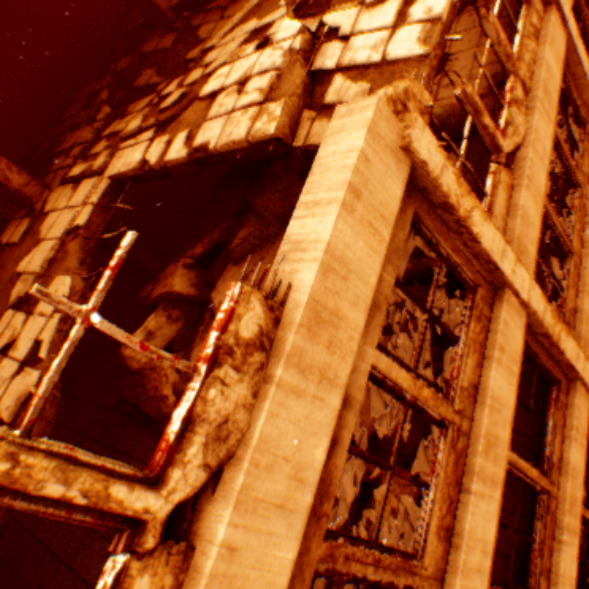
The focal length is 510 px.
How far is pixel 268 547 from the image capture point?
3174mm

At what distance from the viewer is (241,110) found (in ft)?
18.7

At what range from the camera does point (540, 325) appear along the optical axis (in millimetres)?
6420

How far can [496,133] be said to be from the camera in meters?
5.89

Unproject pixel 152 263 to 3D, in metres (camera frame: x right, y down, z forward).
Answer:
(-2.90, -0.71, 10.56)

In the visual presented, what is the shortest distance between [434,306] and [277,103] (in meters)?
2.92

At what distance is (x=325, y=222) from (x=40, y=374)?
3.94 meters

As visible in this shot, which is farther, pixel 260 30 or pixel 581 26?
pixel 581 26

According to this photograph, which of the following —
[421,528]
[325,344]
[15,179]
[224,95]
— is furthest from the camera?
[15,179]

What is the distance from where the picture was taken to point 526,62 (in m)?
6.71

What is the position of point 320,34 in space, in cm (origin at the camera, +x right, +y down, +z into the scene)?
(33, -329, 597)

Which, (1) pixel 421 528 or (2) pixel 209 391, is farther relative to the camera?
(1) pixel 421 528

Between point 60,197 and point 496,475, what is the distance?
7378 mm

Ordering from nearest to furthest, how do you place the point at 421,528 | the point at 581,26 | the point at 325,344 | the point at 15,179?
1. the point at 325,344
2. the point at 421,528
3. the point at 15,179
4. the point at 581,26

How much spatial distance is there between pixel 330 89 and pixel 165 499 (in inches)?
166

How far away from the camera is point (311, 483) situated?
11.2 ft

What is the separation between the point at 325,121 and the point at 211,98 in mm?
2308

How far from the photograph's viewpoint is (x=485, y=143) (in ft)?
19.4

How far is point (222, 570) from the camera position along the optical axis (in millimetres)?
2937

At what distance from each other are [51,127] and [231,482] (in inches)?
449

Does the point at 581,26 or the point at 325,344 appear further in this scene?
the point at 581,26

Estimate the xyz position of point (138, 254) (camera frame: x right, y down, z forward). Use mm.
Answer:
(-3120, -882, 10313)

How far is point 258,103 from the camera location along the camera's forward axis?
18.2 feet
